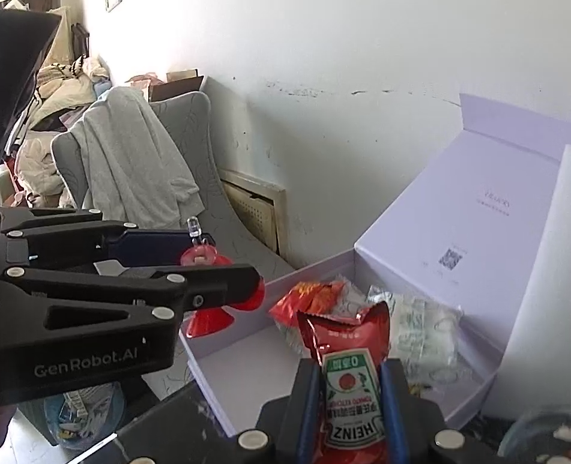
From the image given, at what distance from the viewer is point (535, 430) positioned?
156 millimetres

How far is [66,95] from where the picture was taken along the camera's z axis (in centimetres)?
186.7

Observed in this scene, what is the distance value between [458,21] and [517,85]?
0.136 metres

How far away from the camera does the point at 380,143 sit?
2.209ft

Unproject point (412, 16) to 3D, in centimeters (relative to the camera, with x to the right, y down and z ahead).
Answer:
(19.2, -36.7, 51.6)

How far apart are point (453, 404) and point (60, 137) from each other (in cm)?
88.7

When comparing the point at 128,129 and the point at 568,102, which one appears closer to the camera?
the point at 568,102

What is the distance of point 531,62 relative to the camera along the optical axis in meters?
0.396

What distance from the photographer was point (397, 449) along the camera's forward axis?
68mm

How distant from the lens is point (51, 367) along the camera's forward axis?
0.268ft

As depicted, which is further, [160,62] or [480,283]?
[160,62]

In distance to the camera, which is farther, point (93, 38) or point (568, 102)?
point (93, 38)

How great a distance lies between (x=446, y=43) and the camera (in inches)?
19.31

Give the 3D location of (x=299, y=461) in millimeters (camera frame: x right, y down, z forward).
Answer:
(1, 49, 69)

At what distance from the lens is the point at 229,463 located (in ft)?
0.214

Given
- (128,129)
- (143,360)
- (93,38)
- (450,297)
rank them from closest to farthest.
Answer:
(143,360)
(450,297)
(128,129)
(93,38)

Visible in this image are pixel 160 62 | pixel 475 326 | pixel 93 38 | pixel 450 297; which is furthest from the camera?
pixel 93 38

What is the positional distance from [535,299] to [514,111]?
0.826ft

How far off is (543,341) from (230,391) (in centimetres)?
28.4

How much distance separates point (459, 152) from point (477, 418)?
1.041 feet

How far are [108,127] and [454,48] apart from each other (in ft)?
2.487

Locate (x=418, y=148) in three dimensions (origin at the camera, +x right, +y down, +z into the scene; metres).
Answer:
(0.228, -0.151, 0.612)

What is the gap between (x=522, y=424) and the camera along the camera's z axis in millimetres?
154
